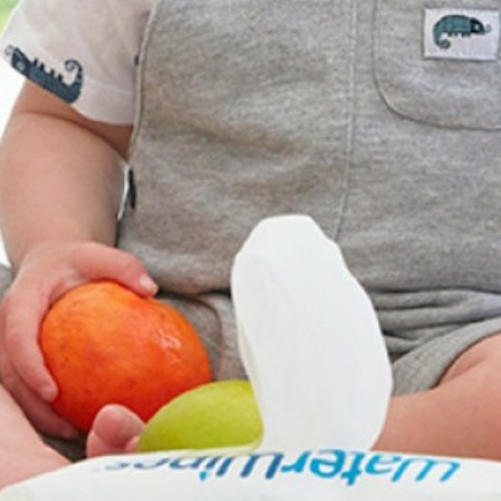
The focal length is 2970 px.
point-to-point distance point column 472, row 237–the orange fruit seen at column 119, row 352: 0.155 m
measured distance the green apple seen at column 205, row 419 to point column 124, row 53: 0.304 m
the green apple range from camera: 0.937 m
